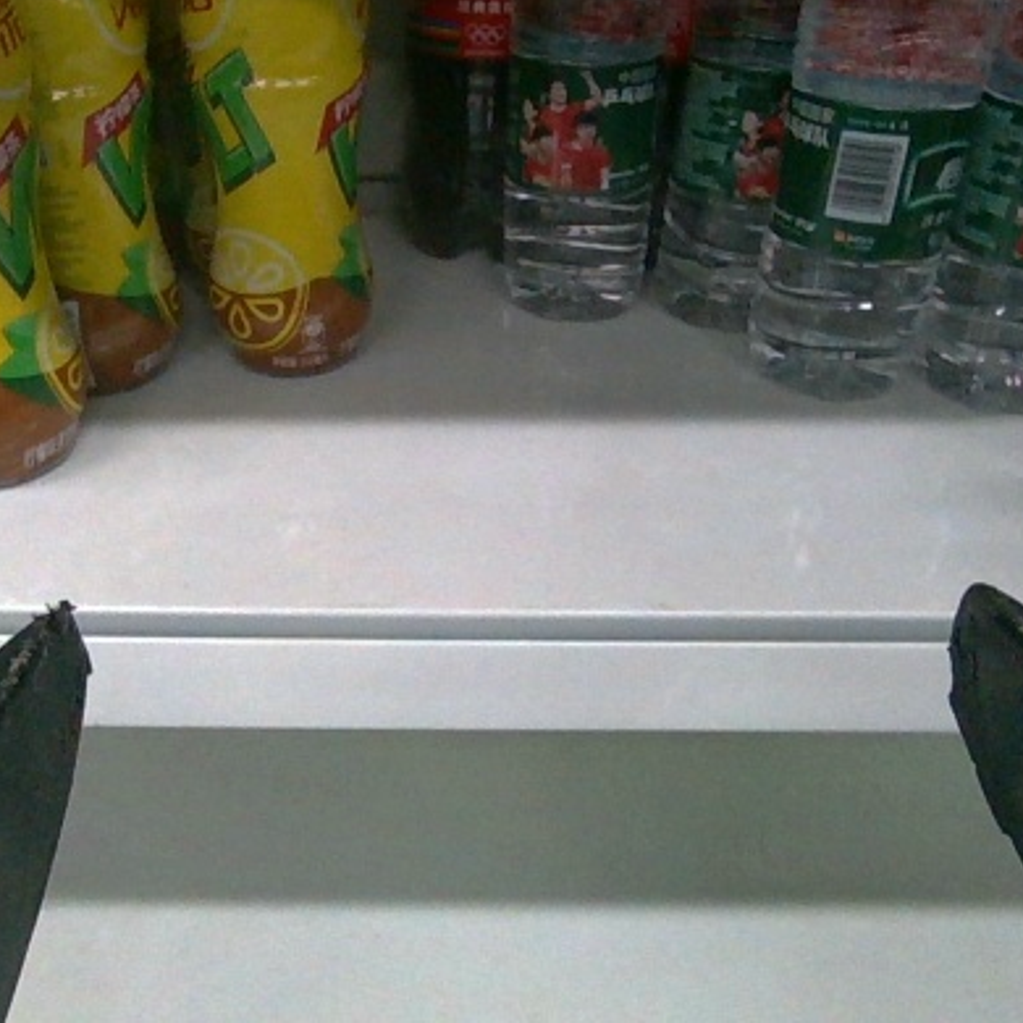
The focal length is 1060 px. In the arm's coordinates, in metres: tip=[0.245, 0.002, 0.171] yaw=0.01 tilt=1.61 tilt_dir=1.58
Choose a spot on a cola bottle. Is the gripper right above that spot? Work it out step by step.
Cola bottle: pixel (460, 27)
Spot straight below the gripper: below the image
Error right in the image: about 0.013 m
Error up in the image: about 0.421 m
Image right, in the arm's axes = (cos(yaw), sin(yaw)) = (cos(0.01), sin(0.01)) = (1.000, 0.010)
Image up, in the arm's axes = (-sin(yaw), cos(yaw)) = (-0.010, 1.000)
Move = error right * image right + error up * image up = 0.013 * (1.000, 0.010) + 0.421 * (-0.010, 1.000) = (0.009, 0.421) m
Goal = tip + move = (0.245, 0.002) + (0.009, 0.421) = (0.254, 0.423) m
Length of the move = sqrt(0.009^2 + 0.421^2) = 0.421 m
Lined up (within 0.02 m)? 0.421 >= 0.02, so no
